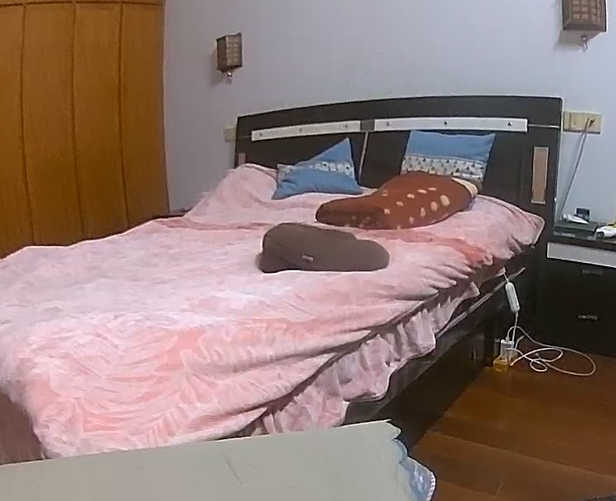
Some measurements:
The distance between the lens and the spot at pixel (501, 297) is 5.6 ft.
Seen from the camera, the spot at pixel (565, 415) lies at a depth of 4.4 ft.
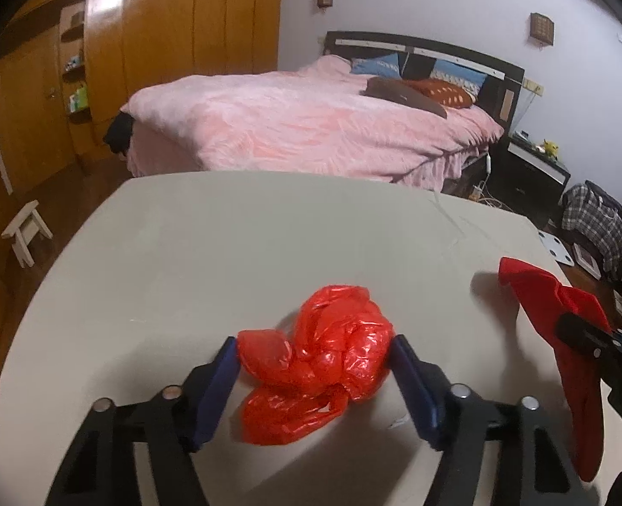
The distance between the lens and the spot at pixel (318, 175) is 1.0 ft.
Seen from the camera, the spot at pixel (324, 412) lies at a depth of 0.3 ft.
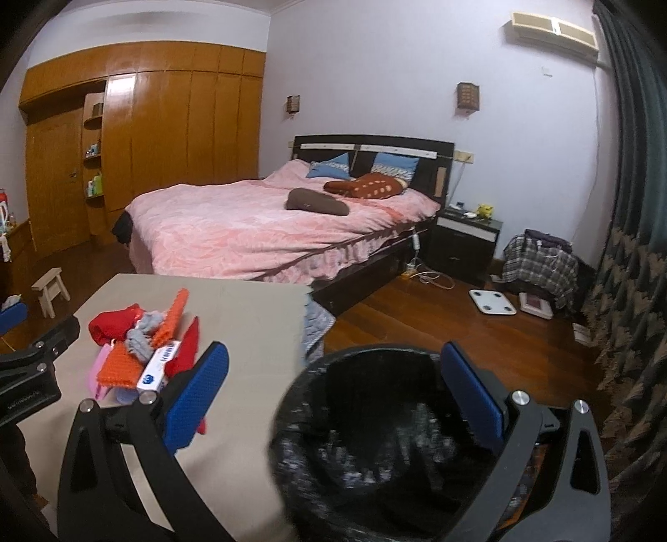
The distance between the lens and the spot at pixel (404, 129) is 6.7 ft.
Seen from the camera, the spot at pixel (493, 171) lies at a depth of 5.5 ft.
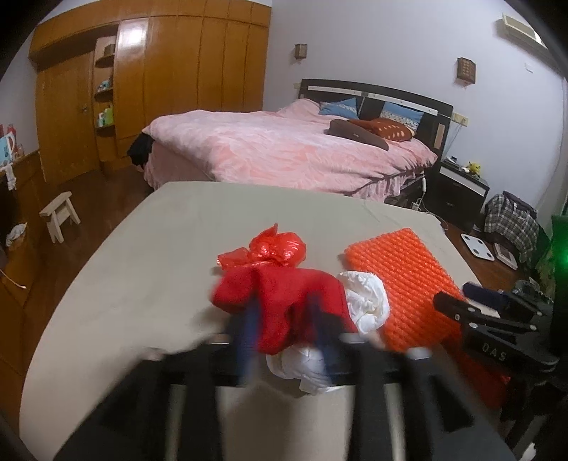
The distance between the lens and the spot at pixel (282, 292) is 0.4 ft.
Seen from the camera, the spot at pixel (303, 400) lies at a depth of 0.4 ft.
